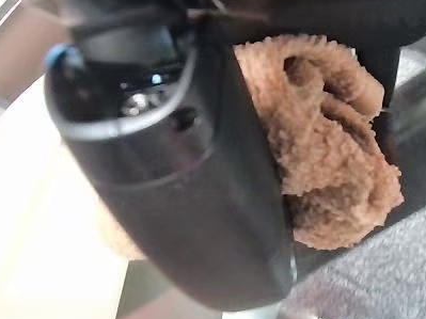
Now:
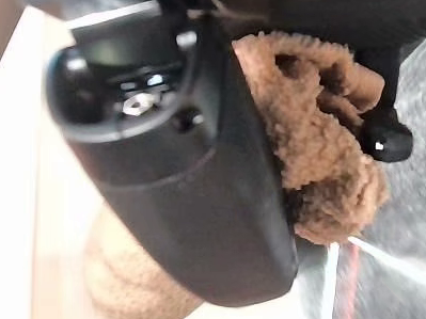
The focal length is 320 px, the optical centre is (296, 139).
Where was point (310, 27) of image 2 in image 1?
on the gripper
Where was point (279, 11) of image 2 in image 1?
on the gripper
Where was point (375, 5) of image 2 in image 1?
on the gripper
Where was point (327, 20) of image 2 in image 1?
on the gripper
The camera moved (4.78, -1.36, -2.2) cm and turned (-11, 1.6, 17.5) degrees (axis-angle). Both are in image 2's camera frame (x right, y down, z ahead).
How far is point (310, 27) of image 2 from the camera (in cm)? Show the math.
In image 1: it moves with the camera, so can't triangulate
Depth: about 7.2 cm
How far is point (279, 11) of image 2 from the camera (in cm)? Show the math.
In image 1: it moves with the camera, so can't triangulate
Depth: about 6.5 cm
